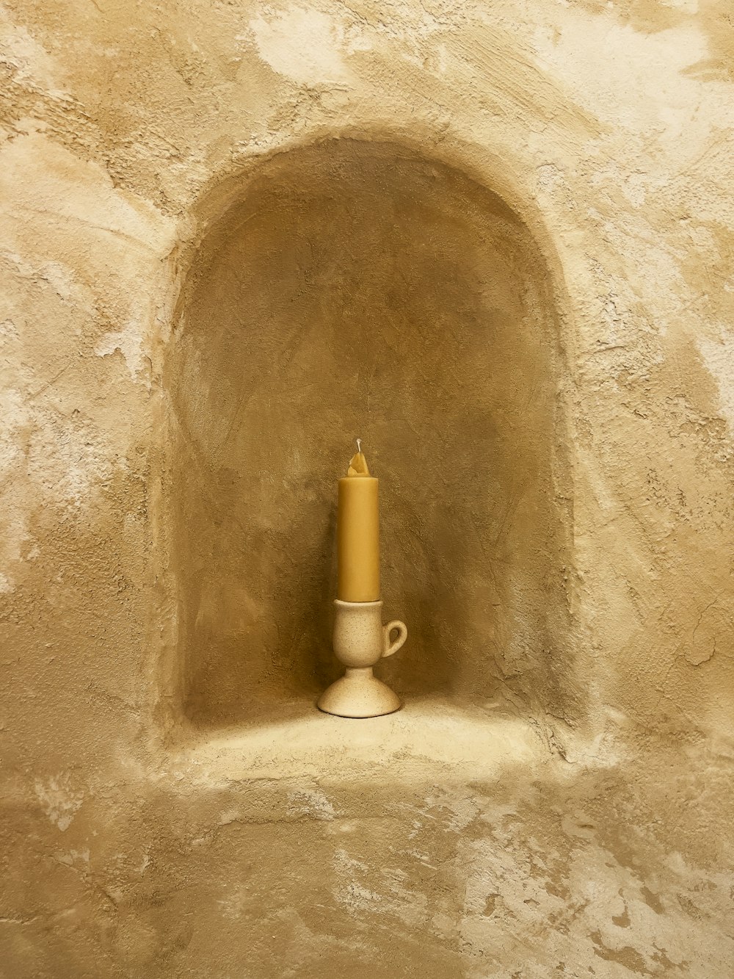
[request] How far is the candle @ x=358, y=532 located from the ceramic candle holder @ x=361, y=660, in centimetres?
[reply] Roughly 8.5 cm.
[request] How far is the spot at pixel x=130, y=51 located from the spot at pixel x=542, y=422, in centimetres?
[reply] Roughly 34.5 cm.
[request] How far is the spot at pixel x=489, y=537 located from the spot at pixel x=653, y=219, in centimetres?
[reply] Roughly 23.3 cm.
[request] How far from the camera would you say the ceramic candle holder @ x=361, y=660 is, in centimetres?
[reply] Roughly 75.7 cm.
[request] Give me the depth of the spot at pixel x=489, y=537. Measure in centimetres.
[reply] Roughly 77.8 cm.
